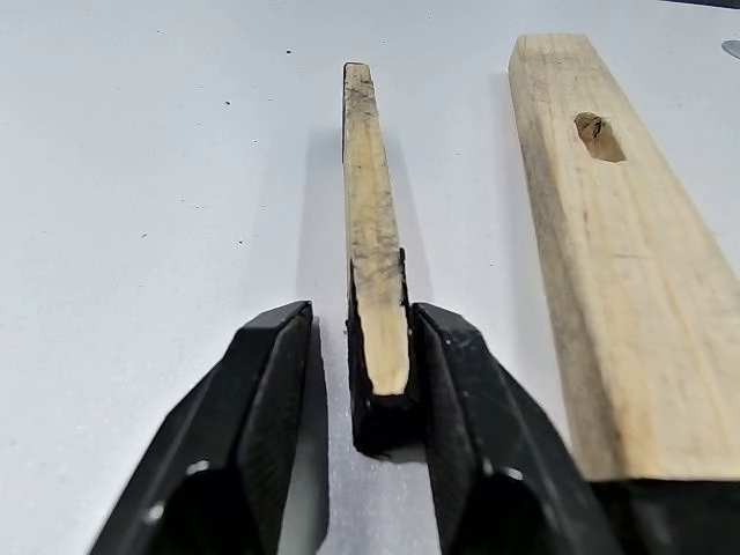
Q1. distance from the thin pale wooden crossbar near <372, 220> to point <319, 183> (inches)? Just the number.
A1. 2.4

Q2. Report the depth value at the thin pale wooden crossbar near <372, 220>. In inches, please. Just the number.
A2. 3.7

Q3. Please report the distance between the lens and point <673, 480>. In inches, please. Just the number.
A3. 2.6

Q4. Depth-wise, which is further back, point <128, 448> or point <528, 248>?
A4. point <528, 248>

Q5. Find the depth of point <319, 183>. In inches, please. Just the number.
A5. 5.7

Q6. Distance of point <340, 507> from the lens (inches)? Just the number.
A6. 3.1

